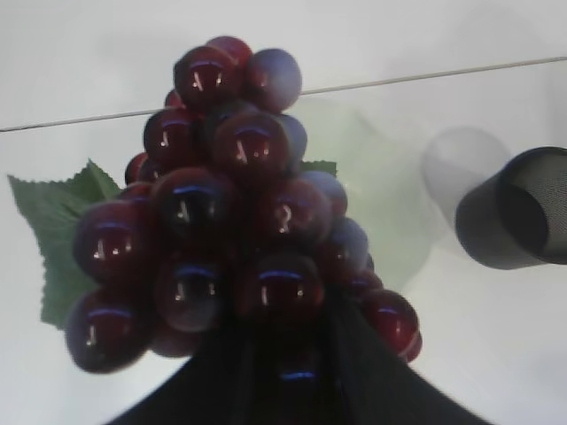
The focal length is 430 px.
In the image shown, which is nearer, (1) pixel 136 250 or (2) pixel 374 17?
(1) pixel 136 250

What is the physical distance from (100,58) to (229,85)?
0.426 metres

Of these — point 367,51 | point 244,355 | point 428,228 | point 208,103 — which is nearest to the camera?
point 244,355

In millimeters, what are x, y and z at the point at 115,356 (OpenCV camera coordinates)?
(-35, 33, 92)

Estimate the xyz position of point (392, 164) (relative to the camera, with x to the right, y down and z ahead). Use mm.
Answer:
(106, -33, 427)

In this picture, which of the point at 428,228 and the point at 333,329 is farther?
the point at 428,228

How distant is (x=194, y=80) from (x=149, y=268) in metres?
0.052

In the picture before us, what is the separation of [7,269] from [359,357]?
46.0cm

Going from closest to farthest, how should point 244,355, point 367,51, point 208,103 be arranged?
point 244,355 < point 208,103 < point 367,51

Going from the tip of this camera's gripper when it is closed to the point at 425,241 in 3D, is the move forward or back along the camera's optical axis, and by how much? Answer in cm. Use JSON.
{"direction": "forward", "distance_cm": 28.7}

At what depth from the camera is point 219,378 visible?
74 mm

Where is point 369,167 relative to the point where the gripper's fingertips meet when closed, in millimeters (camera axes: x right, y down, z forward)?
(80, -61, 299)

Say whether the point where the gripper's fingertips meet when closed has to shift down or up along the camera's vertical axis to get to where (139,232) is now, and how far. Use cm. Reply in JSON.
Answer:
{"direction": "up", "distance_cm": 2.4}

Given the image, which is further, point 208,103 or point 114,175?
point 114,175

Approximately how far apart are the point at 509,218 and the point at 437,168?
0.254 ft

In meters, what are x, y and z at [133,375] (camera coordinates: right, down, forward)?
(-0.139, 0.164, 0.404)

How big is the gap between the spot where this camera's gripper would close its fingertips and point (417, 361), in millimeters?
311

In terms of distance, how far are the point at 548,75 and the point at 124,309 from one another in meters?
0.473

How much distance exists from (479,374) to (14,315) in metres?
0.434

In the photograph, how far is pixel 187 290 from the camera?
9.0cm

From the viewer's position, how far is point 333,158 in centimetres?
40.2

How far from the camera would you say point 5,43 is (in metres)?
0.495

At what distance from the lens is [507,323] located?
0.387 metres

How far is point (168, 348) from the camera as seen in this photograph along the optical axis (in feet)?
0.329

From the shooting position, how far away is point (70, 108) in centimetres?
47.0

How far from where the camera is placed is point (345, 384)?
7.3cm

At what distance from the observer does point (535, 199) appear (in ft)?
1.250
